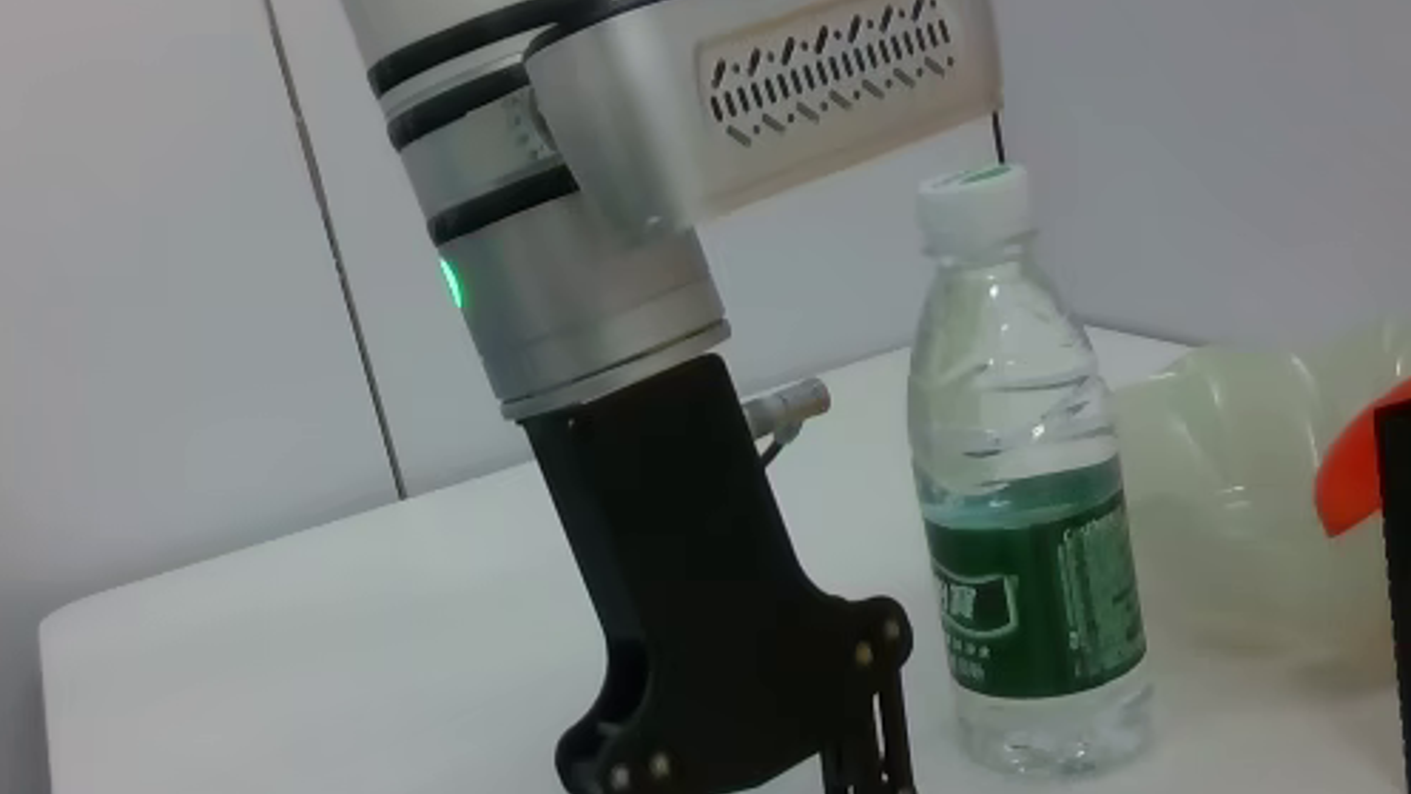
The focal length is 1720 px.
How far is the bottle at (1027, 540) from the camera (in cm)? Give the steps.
Actual size ≈ 18.2 cm
Edge pixels: (975, 173), (1061, 776)
Size in pixels = √((1061 - 975)² + (776 - 173)²) = 609 px
Depth = focal length × actual size / size in pixels = 1720 × 18.2 / 609 = 51.4 cm
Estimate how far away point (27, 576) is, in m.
0.899
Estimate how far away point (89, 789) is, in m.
0.663
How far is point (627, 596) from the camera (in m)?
0.375
